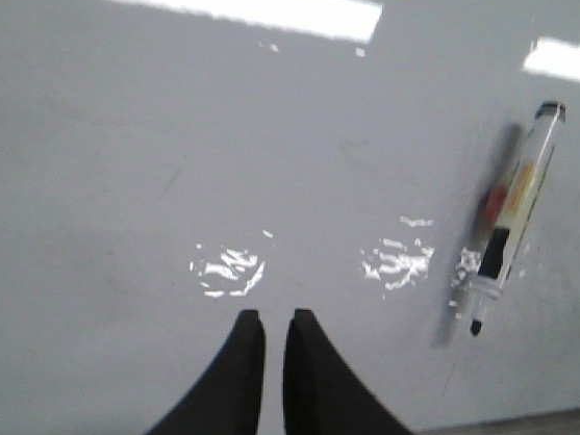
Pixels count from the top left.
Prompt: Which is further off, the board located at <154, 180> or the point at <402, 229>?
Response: The point at <402, 229> is farther.

